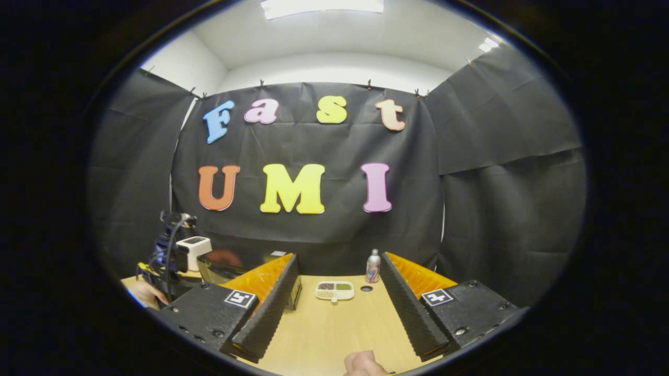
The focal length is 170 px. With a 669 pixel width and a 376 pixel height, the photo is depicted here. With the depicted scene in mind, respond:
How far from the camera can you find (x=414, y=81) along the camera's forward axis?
1212 mm

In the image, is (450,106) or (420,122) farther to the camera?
(420,122)

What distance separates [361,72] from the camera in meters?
1.204

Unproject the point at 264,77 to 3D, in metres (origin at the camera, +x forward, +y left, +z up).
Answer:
(1.106, 0.664, 1.212)

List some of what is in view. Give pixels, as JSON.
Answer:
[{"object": "oven", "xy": [235, 269]}]

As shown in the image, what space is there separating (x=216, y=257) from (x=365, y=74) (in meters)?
2.033

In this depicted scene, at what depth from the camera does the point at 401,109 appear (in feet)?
3.560

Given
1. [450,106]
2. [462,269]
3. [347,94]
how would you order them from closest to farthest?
1. [462,269]
2. [450,106]
3. [347,94]

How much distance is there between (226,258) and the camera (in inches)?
31.12

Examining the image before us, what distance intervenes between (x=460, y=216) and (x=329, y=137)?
3.197 feet

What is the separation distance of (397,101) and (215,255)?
181.2 centimetres

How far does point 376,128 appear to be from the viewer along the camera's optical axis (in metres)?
1.026

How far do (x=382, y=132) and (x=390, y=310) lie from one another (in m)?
1.113

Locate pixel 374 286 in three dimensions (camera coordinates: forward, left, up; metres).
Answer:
(0.635, -0.175, -0.487)

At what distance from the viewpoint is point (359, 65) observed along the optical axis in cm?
125.8

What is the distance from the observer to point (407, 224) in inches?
37.56

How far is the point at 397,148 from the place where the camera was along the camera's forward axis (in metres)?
1.007
